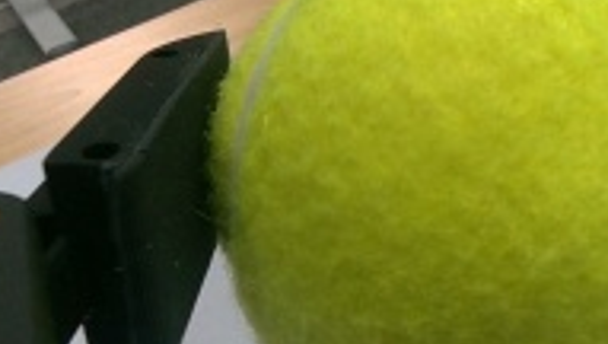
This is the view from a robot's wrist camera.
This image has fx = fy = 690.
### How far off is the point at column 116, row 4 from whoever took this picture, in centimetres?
180.6 cm

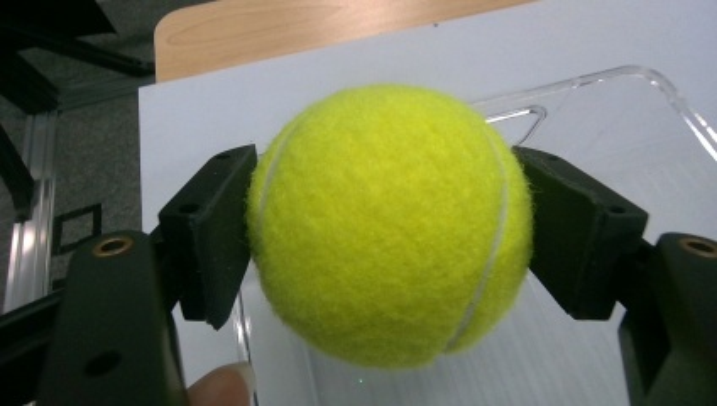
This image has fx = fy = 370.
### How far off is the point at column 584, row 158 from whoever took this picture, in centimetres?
20.0 cm

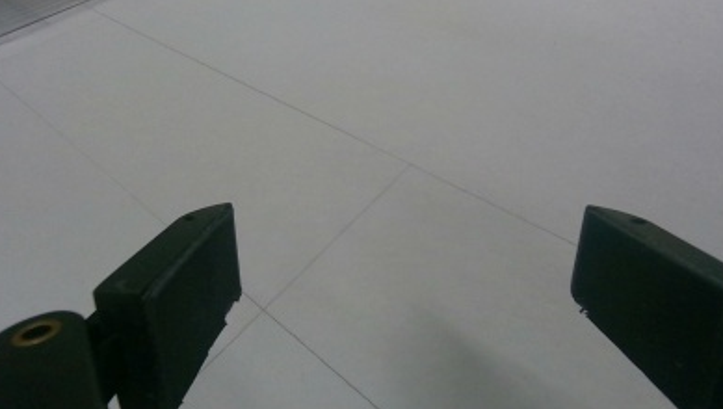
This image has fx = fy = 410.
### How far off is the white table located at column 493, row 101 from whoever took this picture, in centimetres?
21.6 cm

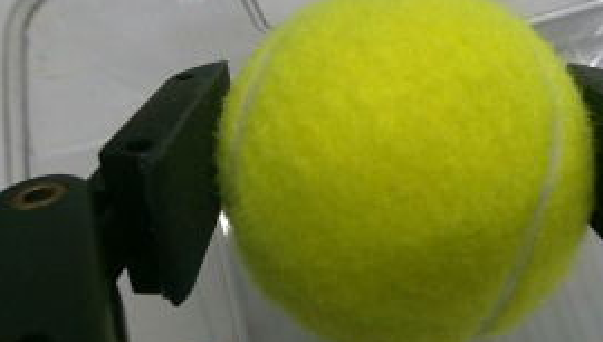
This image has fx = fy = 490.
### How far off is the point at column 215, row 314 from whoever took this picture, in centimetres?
14.6 cm

